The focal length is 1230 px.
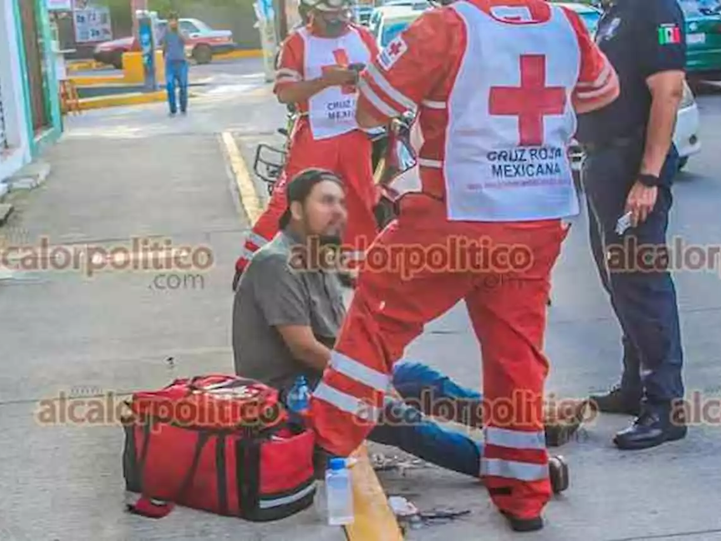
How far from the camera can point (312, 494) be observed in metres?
4.24

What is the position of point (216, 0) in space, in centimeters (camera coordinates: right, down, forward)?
(-615, -1155, 5276)

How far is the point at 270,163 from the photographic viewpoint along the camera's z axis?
11.7 meters

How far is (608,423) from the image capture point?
5.00 metres

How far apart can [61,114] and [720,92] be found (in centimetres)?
1018

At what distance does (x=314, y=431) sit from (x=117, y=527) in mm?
750

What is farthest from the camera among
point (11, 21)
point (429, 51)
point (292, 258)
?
point (11, 21)

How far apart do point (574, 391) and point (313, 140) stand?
225 cm

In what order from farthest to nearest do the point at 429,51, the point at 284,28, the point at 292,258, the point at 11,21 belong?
the point at 284,28, the point at 11,21, the point at 292,258, the point at 429,51

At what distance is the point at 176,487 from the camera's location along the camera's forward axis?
13.9 feet

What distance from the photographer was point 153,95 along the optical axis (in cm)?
2635

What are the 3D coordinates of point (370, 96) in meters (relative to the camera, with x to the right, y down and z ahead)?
(0.03, -0.55, 3.90)

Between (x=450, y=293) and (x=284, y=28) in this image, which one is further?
(x=284, y=28)

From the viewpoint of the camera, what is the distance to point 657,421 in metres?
4.72

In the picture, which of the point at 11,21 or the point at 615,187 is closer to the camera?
the point at 615,187

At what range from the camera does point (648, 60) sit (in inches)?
177

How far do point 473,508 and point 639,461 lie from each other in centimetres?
75

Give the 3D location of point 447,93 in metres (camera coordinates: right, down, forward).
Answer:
(0.27, -0.55, 3.82)

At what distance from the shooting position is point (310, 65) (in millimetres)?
6824

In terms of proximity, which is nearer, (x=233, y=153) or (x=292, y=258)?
(x=292, y=258)

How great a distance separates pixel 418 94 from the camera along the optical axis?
3.82 m

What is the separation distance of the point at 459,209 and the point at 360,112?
1.51 feet

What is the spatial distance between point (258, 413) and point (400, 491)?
0.64 metres
